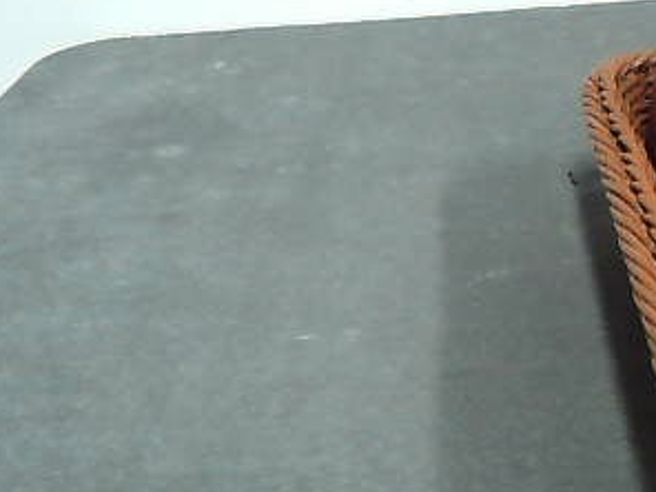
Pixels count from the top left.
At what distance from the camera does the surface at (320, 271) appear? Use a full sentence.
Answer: The range from the camera to the surface at (320, 271) is 41.8 centimetres.
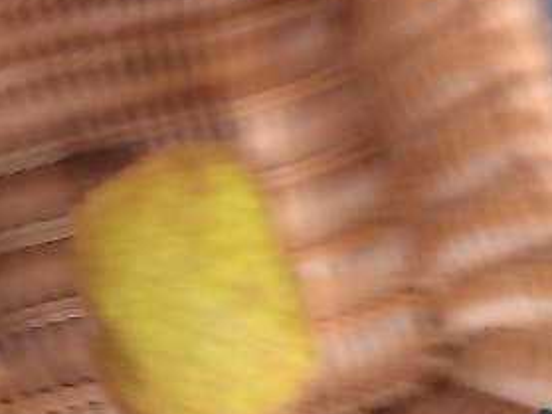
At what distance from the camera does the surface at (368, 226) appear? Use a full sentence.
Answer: The range from the camera to the surface at (368, 226) is 25.7 centimetres.
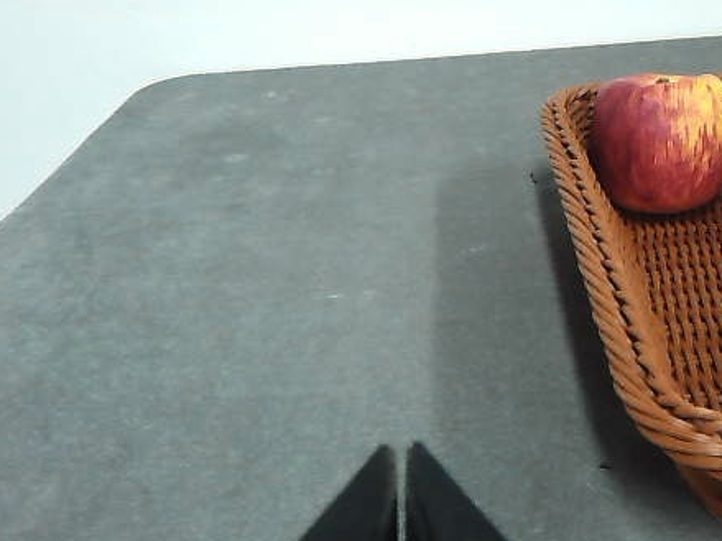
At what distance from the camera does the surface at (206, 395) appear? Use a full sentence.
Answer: The range from the camera to the surface at (206, 395) is 32.4 centimetres.
